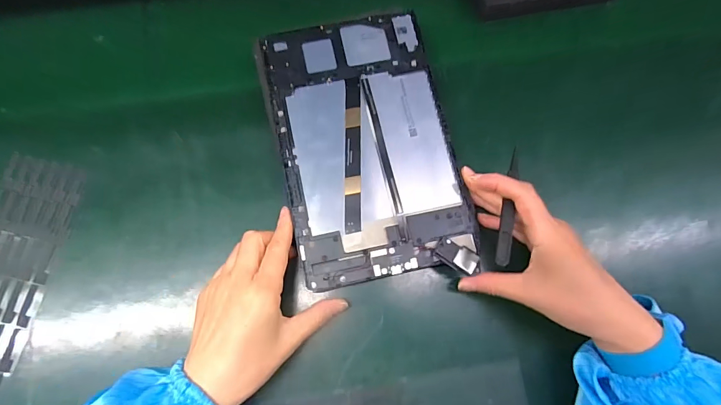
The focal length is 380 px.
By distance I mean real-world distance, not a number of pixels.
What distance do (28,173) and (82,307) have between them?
134mm

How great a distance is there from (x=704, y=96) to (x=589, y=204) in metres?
0.182

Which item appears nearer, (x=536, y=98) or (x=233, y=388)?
(x=233, y=388)

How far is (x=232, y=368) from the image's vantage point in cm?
26.0

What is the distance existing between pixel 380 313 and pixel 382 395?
68 millimetres

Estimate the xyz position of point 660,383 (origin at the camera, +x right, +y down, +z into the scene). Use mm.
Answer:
(209, 126, 262)

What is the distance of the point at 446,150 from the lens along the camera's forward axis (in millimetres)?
344

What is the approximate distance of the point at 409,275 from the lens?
0.339 metres

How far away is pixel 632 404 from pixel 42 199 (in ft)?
1.659

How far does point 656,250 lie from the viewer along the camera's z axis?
0.351m

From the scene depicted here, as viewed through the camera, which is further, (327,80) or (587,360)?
(327,80)

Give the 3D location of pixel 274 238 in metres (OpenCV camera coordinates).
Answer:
(-0.071, 0.030, 0.311)

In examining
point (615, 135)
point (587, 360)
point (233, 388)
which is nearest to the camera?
point (233, 388)

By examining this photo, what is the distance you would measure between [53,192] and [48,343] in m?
0.132

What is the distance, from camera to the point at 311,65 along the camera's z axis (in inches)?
14.13

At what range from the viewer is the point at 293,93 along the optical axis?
351 millimetres

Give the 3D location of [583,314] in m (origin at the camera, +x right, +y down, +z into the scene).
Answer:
(0.163, 0.082, 0.277)

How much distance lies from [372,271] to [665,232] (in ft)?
0.912

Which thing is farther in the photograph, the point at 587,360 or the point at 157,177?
the point at 157,177

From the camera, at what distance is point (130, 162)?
359 mm

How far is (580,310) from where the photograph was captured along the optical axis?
10.93 inches

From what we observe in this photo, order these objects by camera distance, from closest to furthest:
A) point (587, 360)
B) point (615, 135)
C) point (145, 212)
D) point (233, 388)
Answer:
point (233, 388) → point (587, 360) → point (145, 212) → point (615, 135)

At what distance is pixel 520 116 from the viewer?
393 mm
